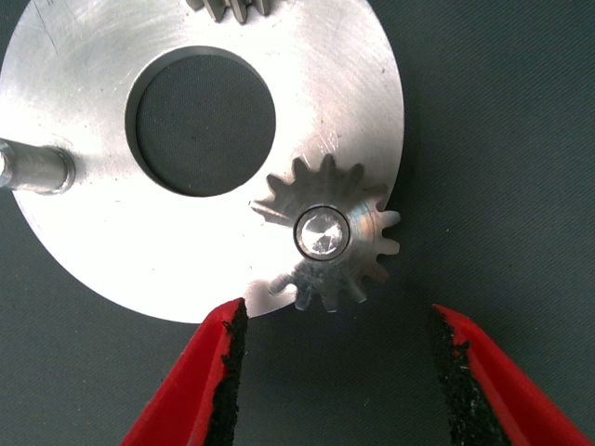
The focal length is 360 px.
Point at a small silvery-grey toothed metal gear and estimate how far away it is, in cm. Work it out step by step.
Location: (336, 218)
Edge pixels: (317, 170), (343, 295)
Apparent size = sqrt((343 - 317)^2 + (295 - 170)^2) = 128 px
Real size ≈ 3.4 cm
Distance from the camera = focal length * real size / apparent size = 360 * 3.4 / 128 = 9.6 cm
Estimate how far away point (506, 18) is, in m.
0.126
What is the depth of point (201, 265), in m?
0.123
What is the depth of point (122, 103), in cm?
11.9
